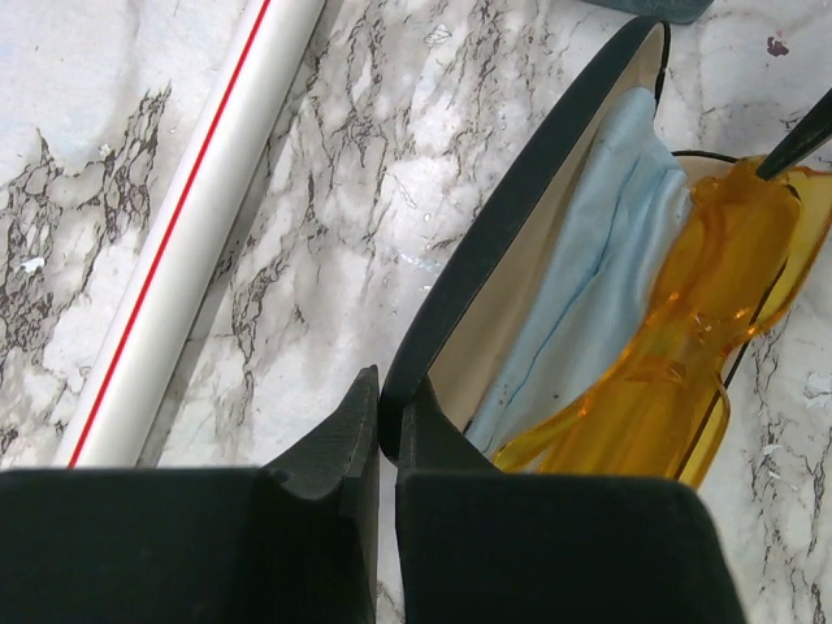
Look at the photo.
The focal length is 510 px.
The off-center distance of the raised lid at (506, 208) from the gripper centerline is 2.8cm to the right.
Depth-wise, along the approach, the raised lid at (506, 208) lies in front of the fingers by 2.1cm.
